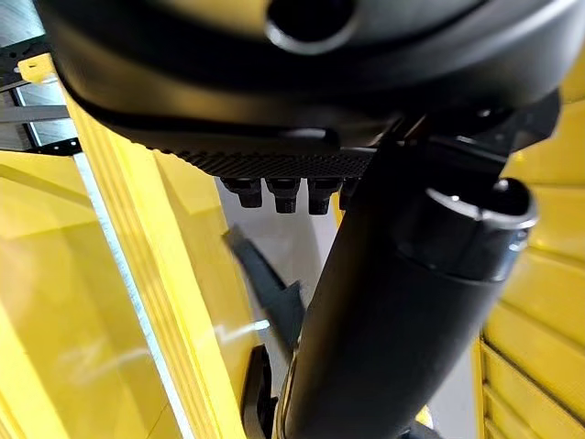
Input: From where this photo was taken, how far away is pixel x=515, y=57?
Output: 1.9 inches
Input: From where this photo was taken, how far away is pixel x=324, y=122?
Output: 2.5 inches
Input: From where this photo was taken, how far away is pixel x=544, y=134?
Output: 2.2 inches
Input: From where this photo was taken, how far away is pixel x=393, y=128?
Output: 2.5 inches
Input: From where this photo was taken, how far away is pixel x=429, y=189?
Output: 2.3 inches
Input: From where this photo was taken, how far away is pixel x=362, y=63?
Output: 2.0 inches
